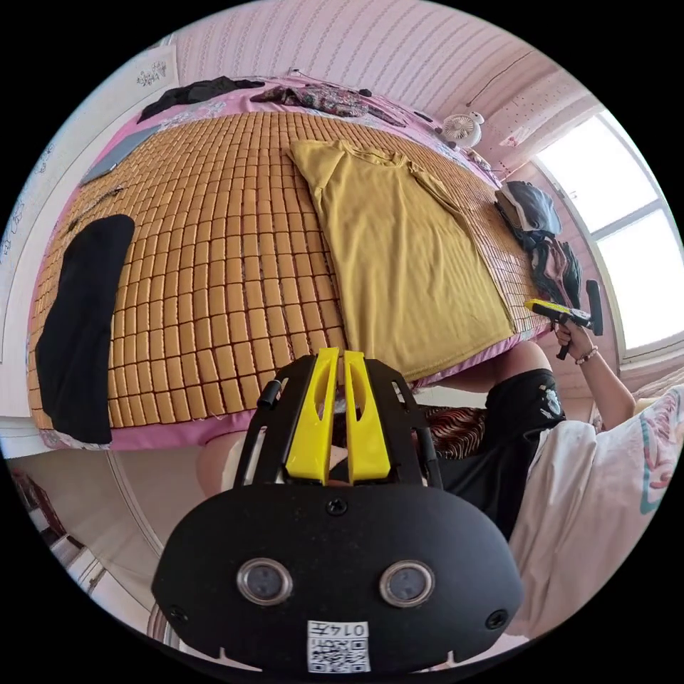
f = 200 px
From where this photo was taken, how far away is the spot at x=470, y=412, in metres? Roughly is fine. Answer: 0.45 metres
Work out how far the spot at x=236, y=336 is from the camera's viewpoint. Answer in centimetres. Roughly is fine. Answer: 24 centimetres
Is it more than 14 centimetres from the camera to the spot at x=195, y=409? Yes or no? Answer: Yes
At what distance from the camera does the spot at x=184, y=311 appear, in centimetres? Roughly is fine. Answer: 22 centimetres
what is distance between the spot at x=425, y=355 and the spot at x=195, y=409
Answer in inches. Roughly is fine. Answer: 14 inches
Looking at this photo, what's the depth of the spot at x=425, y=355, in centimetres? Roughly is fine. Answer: 33 centimetres
